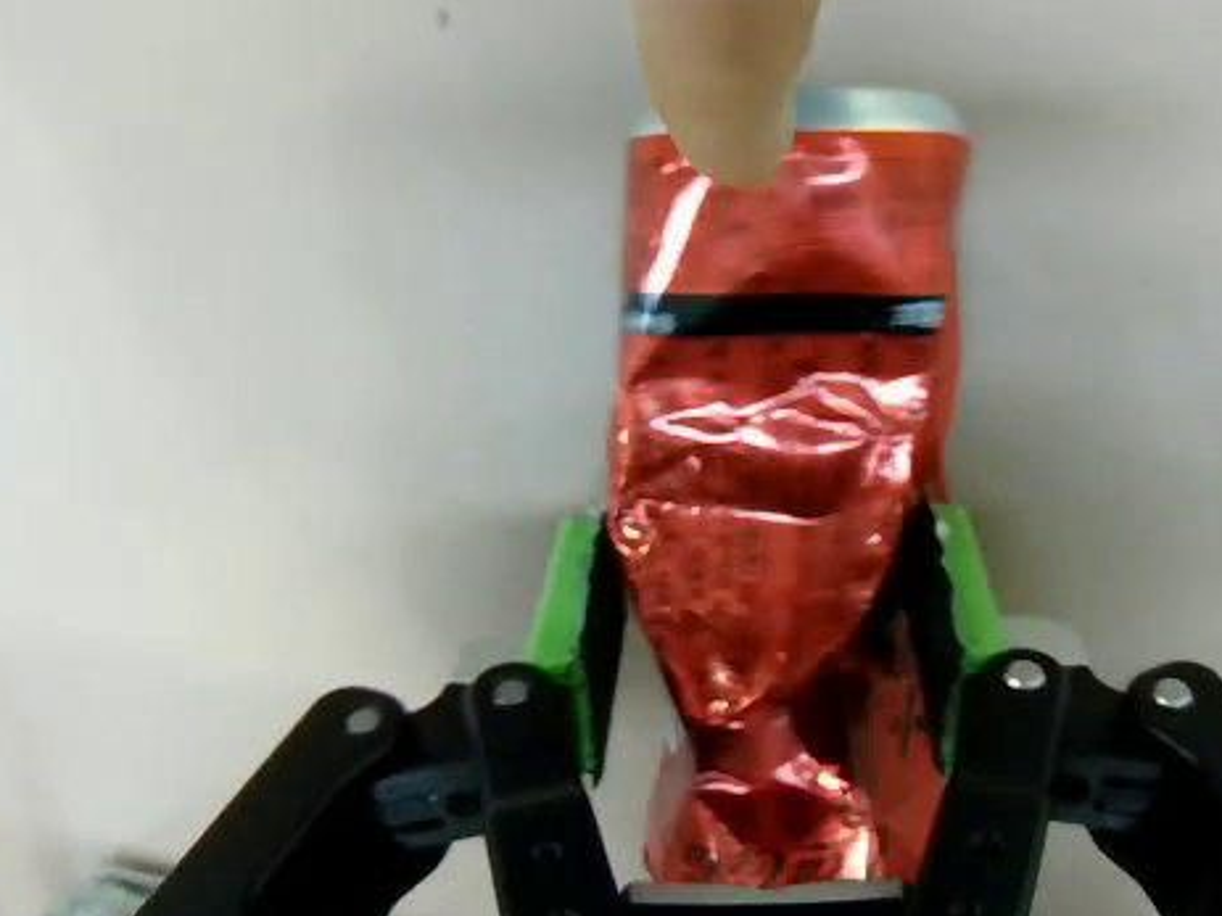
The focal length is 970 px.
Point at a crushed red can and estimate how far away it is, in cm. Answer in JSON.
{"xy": [787, 320], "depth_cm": 13.2}
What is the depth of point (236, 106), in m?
0.181
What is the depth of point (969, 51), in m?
0.161
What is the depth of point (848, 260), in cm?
13.1
